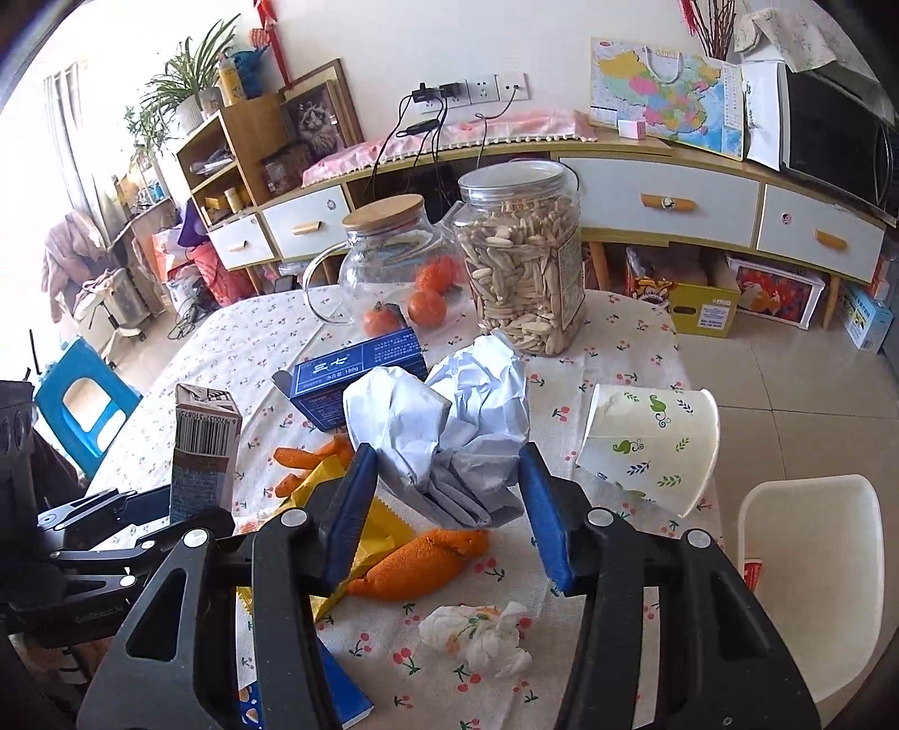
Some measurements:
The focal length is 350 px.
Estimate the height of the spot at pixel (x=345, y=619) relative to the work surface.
0.0 centimeters
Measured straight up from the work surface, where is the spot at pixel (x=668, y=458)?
4.1 centimeters
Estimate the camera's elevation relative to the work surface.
21.1 centimeters
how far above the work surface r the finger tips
9.8 centimeters
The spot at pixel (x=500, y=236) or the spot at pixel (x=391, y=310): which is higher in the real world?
the spot at pixel (x=500, y=236)
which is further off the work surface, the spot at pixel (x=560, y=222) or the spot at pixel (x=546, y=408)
the spot at pixel (x=560, y=222)
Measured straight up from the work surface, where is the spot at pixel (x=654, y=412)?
5.1 centimeters
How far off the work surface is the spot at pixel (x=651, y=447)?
4.4 centimeters
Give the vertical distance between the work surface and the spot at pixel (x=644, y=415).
5.1 centimeters
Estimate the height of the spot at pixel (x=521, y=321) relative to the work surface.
2.9 centimeters
